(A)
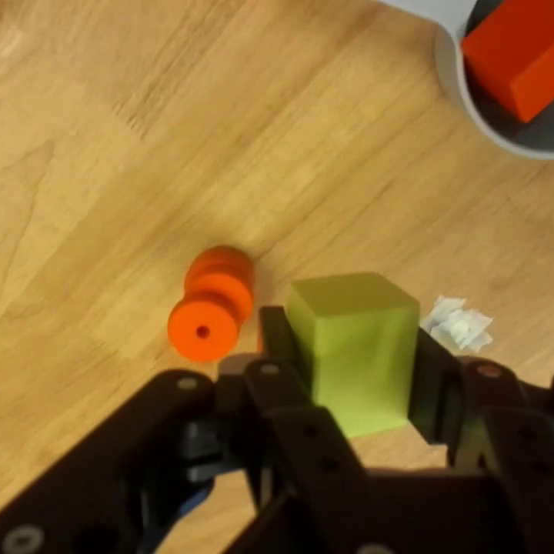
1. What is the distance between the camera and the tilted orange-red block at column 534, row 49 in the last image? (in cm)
19.6 centimeters
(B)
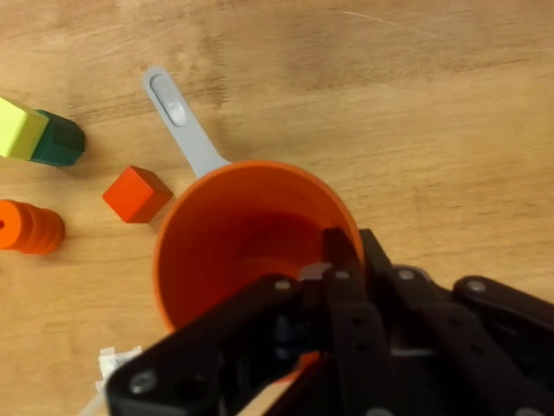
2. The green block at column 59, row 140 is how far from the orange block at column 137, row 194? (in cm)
7.8 centimeters
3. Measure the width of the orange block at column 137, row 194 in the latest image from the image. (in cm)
4.0 centimeters
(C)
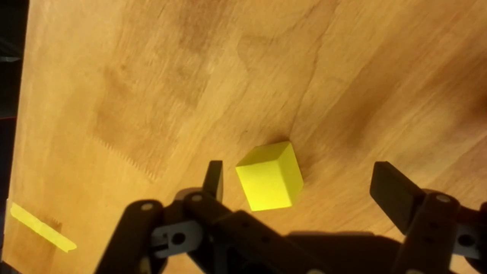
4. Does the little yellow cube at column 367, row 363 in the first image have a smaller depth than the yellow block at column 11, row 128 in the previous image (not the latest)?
yes
